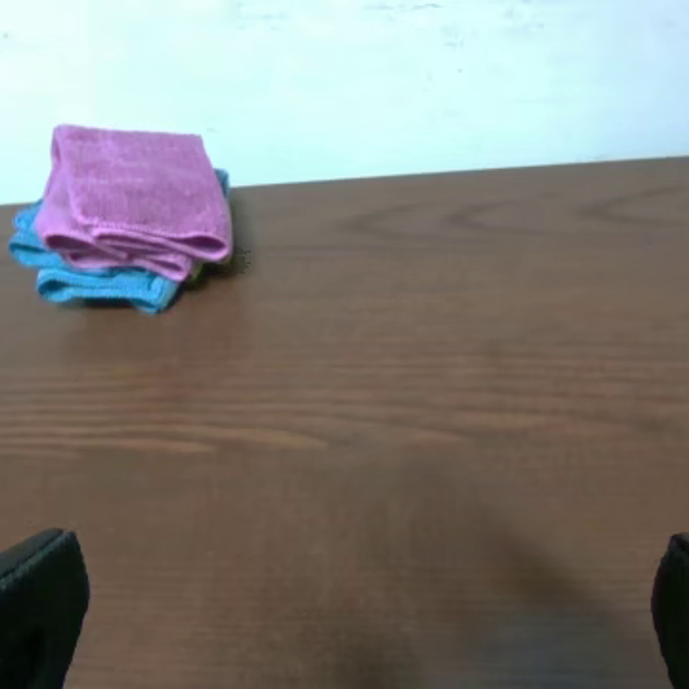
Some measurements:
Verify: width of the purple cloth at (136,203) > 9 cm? yep
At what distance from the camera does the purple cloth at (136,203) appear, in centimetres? about 40.8 cm
